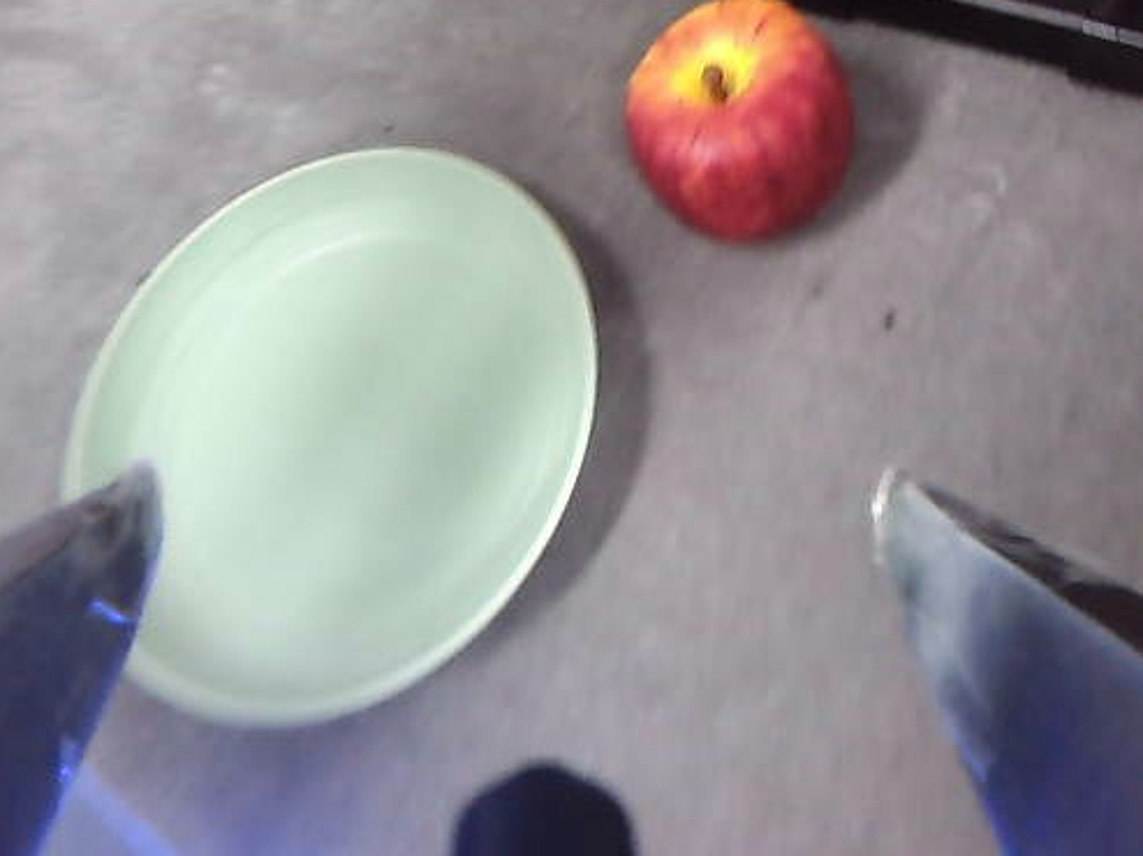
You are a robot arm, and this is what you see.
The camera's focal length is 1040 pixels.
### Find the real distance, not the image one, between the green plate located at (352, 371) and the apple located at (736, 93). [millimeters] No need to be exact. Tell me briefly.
That's roughly 174 mm.

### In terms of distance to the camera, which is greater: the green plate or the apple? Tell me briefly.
My answer is the green plate.

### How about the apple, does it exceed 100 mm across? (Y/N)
N

